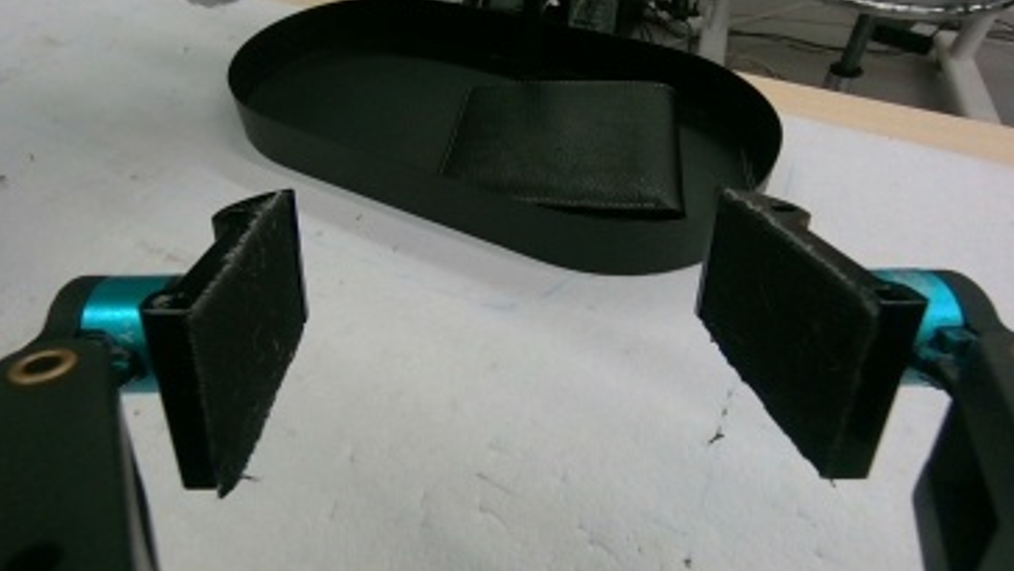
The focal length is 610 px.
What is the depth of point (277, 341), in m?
0.10
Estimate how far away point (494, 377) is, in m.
0.22
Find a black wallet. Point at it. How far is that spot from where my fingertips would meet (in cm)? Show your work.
Where the fingertips would meet: pixel (501, 296), depth ≈ 11.2 cm
Black wallet: pixel (566, 143), depth ≈ 29.3 cm
Forward = object depth - fingertip depth = 29.3 - 11.2 = 18.1 cm
Right of the fingertips ≈ 4.6 cm
Down from the fingertips ≈ -6.3 cm
Straight-line distance = sqrt(forward^2 + right^2 + down^2) = sqrt(18.1^2 + 4.6^2 + (-6.3)^2) = 19.7 cm
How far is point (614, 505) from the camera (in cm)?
18.6
